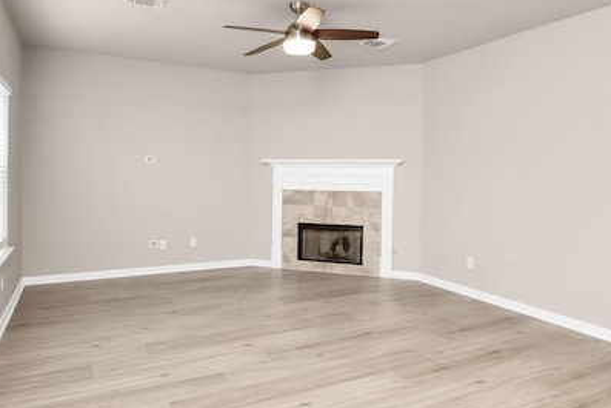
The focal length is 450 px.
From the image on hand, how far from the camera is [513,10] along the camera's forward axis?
147 inches

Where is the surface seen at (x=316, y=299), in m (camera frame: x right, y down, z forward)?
(0.11, 1.00, 4.78)

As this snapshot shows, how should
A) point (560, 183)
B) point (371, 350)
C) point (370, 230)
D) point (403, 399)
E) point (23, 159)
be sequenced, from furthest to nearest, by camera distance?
1. point (370, 230)
2. point (23, 159)
3. point (560, 183)
4. point (371, 350)
5. point (403, 399)

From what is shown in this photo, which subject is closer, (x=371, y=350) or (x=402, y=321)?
(x=371, y=350)

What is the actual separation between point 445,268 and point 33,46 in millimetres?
5312

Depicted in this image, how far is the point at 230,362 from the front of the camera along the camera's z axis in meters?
3.17

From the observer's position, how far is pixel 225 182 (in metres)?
6.10

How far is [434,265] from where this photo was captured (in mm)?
5508

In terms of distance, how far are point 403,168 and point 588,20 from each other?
2510mm

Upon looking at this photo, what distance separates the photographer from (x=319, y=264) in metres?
6.09

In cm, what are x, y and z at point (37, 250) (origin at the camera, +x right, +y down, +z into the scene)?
(-303, 52, 505)

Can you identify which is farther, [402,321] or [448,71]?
[448,71]

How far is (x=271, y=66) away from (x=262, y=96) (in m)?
0.52

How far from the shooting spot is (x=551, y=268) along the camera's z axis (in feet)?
13.7

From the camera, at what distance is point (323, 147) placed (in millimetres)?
5992

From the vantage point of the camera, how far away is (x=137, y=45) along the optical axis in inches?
188

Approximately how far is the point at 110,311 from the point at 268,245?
2498 millimetres

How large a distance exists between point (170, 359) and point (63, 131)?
326 cm

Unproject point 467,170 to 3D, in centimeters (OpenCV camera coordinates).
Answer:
(179, -38, 504)

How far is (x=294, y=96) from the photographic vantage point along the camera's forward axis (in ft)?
19.8

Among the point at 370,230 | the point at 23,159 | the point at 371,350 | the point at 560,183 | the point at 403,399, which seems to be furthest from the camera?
the point at 370,230

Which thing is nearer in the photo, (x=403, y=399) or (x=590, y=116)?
(x=403, y=399)

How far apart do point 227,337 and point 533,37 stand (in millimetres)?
3869
